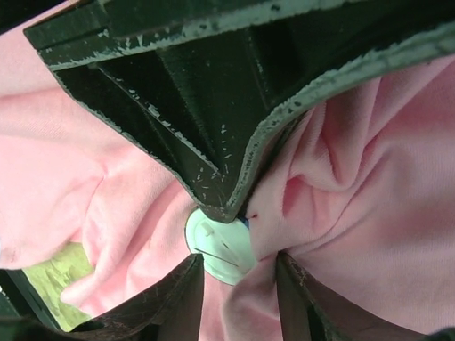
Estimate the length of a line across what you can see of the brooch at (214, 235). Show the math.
Real size ≈ 3.5 cm
Endpoints: (192, 212), (249, 270)
Size in the image = √((249 − 192)² + (270 − 212)²) = 81 px
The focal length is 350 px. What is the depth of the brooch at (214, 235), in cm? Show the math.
Distance = focal length × real size ÷ size in the image = 350 × 3.5 ÷ 81 = 15.1 cm
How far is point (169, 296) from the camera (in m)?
0.10
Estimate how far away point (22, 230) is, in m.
0.22
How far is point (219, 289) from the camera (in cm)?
16.5
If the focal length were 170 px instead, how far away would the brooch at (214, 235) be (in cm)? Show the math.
Distance = focal length × real size ÷ size in the image = 170 × 3.5 ÷ 81 = 7.3 cm
